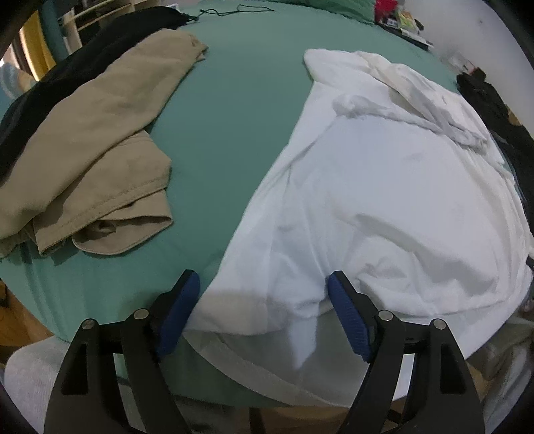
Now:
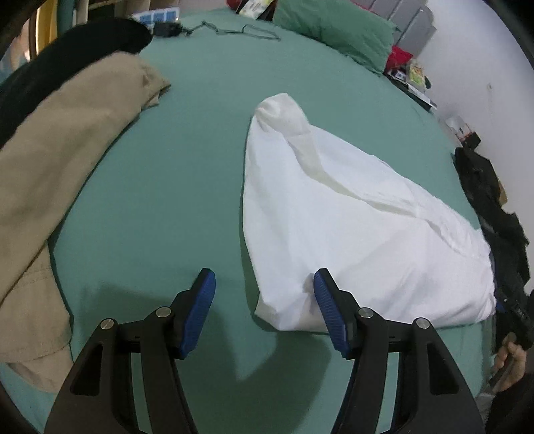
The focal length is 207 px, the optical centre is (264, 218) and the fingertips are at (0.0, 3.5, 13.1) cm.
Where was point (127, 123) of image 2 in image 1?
[188, 68]
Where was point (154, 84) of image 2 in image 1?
[199, 46]
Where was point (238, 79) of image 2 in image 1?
[255, 39]
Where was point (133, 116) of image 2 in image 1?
[191, 65]
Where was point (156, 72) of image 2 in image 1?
[198, 39]
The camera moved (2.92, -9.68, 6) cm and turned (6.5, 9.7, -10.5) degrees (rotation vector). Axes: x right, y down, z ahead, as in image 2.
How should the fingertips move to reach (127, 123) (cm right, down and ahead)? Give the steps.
Same point in image 1: (188, 68)
Lens distortion: too large to triangulate
Estimated depth ≈ 13.8 cm
Right of the camera ≈ -12.1 cm
Down from the camera ≈ -8.4 cm
From the fingertips = (right, down, depth) - fingertips = (-12.1, -8.4, 13.8) - (0.0, 3.5, 13.1) = (-12.1, -11.9, 0.7) cm
Between the fingers? no
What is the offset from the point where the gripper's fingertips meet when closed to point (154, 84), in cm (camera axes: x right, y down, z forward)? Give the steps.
Same point in image 1: (199, 46)
Lens distortion: too large to triangulate
Estimated depth ≈ 15.5 cm
Right of the camera ≈ -11.3 cm
Down from the camera ≈ -13.7 cm
From the fingertips = (right, down, depth) - fingertips = (-11.3, -13.7, 15.5) - (0.0, 3.5, 13.1) = (-11.3, -17.2, 2.4) cm
Between the fingers? no
